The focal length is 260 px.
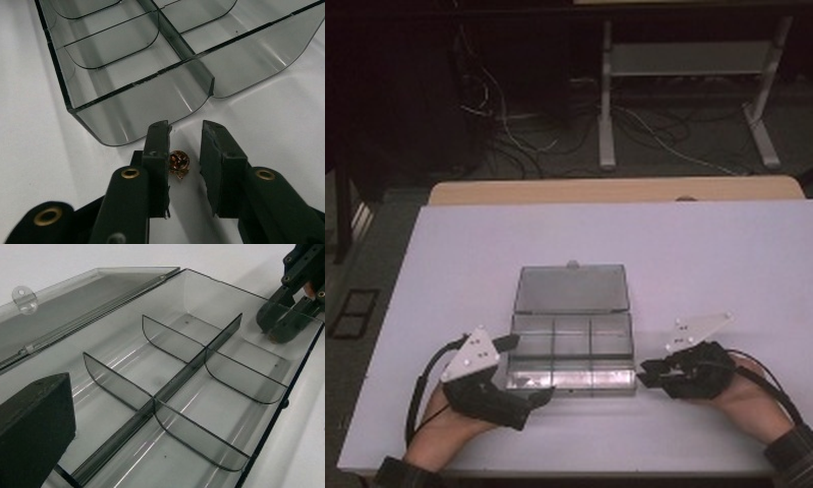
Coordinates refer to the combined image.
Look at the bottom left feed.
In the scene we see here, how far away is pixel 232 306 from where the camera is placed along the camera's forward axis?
0.725 feet

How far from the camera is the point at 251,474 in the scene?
0.15 metres

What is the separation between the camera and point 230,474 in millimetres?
145

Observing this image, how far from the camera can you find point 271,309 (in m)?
0.20

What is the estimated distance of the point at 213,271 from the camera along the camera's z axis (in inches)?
13.22

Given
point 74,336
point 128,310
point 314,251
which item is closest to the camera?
point 74,336

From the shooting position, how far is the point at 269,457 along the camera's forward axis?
15.4cm

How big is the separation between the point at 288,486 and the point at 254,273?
0.928 ft

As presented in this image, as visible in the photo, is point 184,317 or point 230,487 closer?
point 230,487

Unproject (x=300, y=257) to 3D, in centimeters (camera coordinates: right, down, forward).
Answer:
(12.9, -10.1, 23.3)

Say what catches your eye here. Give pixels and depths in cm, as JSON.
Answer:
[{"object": "dividers", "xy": [180, 377], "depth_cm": 17.7}]

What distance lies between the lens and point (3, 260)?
0.33 metres

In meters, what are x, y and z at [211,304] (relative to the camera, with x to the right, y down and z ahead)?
(0.044, -0.056, 0.234)

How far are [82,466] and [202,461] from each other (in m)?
0.07

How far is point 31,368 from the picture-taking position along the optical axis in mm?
149

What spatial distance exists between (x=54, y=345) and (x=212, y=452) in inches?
4.30

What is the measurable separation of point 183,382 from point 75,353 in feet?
0.24

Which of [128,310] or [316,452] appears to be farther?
[128,310]
